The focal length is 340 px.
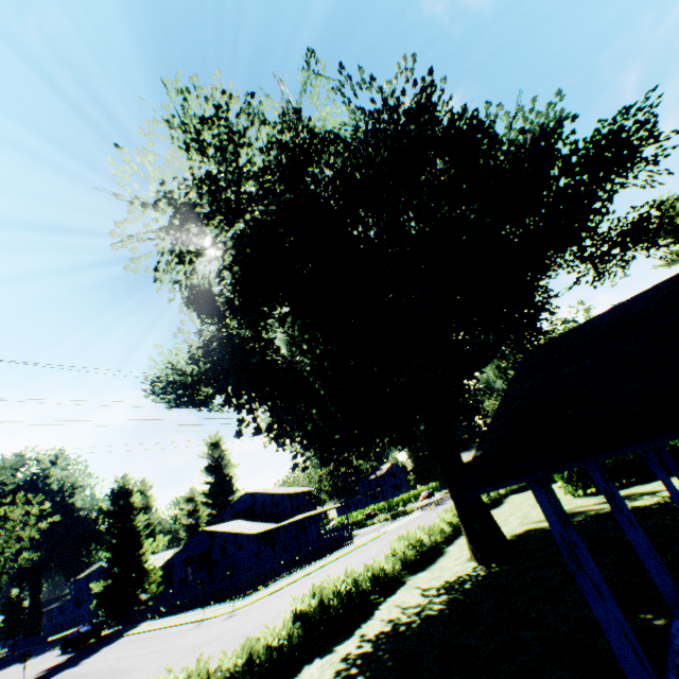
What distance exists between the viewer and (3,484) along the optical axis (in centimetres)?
5466

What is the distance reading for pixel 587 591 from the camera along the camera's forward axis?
11.9ft

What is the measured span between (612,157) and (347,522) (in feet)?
176

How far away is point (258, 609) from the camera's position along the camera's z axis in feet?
69.6

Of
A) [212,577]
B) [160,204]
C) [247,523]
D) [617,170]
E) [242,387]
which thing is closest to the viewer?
[242,387]

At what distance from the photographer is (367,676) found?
8625mm

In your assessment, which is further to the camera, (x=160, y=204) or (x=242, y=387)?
(x=160, y=204)

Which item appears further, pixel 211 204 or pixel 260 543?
pixel 260 543

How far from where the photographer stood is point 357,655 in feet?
32.9

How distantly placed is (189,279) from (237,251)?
2981mm

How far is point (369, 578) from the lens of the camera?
1512cm

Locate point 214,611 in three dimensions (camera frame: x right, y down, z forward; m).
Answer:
(-9.36, 20.43, 25.48)

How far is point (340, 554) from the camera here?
107 feet

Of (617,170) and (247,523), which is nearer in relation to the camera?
(617,170)

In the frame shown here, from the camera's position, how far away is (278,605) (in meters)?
20.4

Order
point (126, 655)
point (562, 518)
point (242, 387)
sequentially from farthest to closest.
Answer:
point (126, 655) > point (242, 387) > point (562, 518)

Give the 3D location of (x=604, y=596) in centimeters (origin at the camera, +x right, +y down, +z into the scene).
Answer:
(275, 267, 353)

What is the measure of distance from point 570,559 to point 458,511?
539 inches

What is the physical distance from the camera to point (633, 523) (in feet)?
17.2

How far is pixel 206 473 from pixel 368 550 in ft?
163

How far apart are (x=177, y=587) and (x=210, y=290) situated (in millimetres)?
40192

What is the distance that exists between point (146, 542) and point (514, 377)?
162 feet

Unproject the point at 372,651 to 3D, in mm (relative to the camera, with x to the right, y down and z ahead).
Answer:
(972, 9088, 9875)
